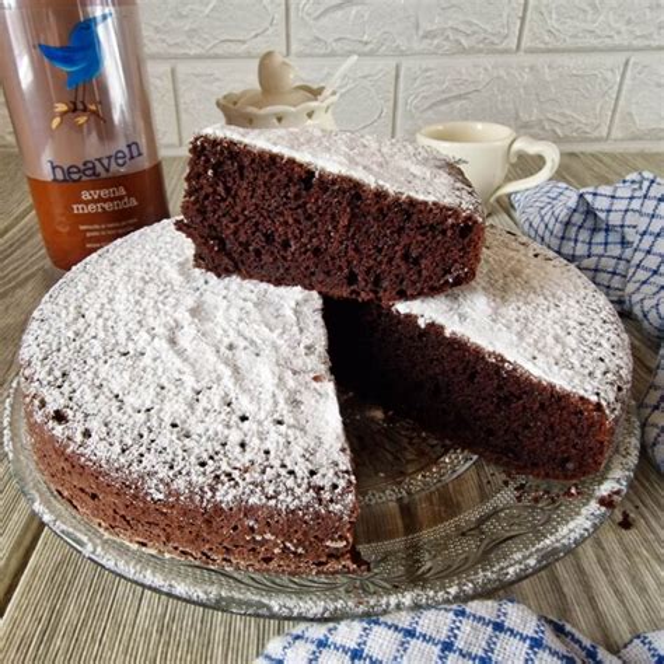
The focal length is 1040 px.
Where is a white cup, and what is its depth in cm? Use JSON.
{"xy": [489, 154], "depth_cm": 59.2}
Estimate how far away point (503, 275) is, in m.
0.46
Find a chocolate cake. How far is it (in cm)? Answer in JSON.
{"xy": [264, 402], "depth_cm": 38.8}
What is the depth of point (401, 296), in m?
0.46
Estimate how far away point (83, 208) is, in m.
0.50
